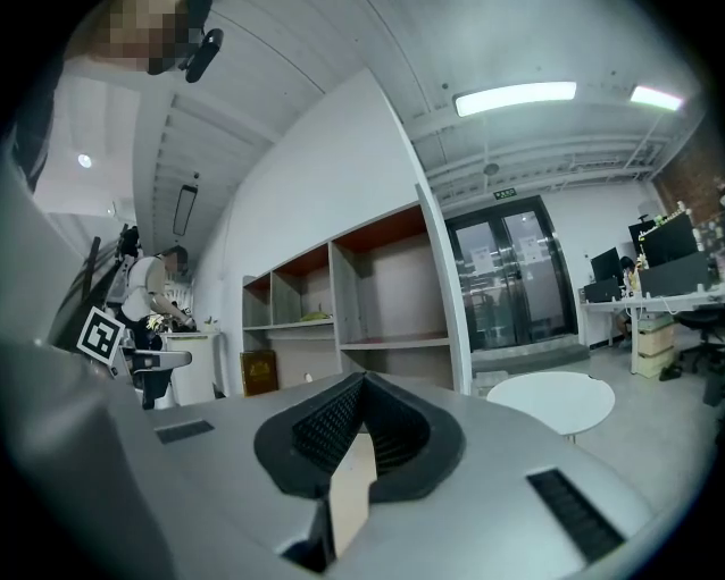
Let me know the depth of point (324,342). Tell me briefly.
59.4 centimetres, roughly.
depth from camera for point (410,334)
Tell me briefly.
Estimated at 43.7 centimetres.
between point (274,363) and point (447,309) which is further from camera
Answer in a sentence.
Point (274,363) sits farther back.
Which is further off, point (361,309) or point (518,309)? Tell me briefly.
Probably point (518,309).
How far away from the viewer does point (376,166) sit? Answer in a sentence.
It's roughly 56.4 centimetres from the lens.
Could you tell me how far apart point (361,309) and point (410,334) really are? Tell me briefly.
Straight line: 15.7 centimetres.
